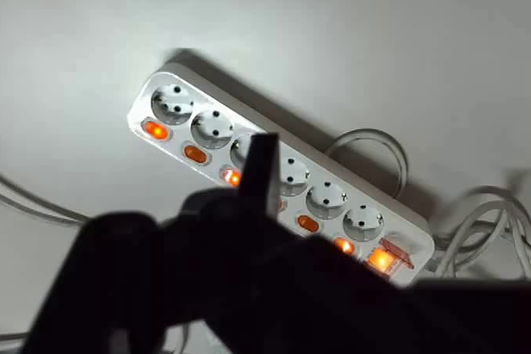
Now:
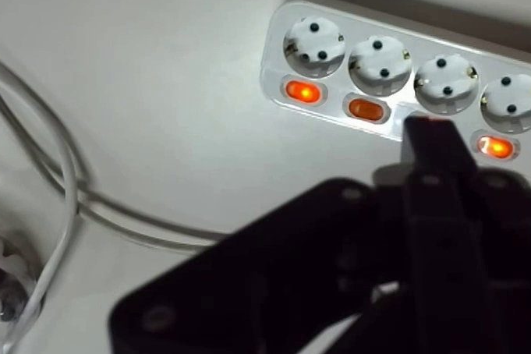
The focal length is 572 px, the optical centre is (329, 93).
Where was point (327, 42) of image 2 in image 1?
[183, 101]
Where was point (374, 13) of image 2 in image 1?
[219, 93]
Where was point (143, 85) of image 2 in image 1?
[39, 87]
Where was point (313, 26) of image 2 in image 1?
[176, 89]
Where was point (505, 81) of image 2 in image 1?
[290, 161]
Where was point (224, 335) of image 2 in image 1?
on the gripper
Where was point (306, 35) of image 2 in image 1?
[169, 93]
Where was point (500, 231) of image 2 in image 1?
on the gripper
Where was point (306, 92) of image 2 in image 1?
[158, 131]
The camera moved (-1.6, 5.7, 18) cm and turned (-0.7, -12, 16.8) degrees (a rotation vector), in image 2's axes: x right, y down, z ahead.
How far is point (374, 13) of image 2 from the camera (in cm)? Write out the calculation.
Same point in image 1: (219, 93)
Lens distortion: small
With the camera's turn undone = (219, 93) rotated by (0.7, 12, -16.8) degrees = (342, 100)
Disparity in y = 100 − 13 = 87 px
Pixels from centre = 100 − 93 = 7 px
Depth = (focal length × move down − pixels from centre × move ahead) ÷ disparity = (572 × 5.7 − 7 × 18) ÷ 87 = (3260.4 − 126) ÷ 87 = 3134.4 ÷ 87 = 36.0 cm
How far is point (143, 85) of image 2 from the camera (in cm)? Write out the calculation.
Same point in image 1: (39, 87)
Lens distortion: small
With the camera's turn undone = (39, 87) rotated by (0.7, 12, -16.8) degrees = (184, 142)
Disparity in y = 142 − 85 = 57 px
Pixels from centre = 142 − 93 = 49 px
Depth = (focal length × move down − pixels from centre × move ahead) ÷ disparity = (572 × 5.7 − 49 × 18) ÷ 57 = (3260.4 − 882) ÷ 57 = 2378.4 ÷ 57 = 41.7 cm
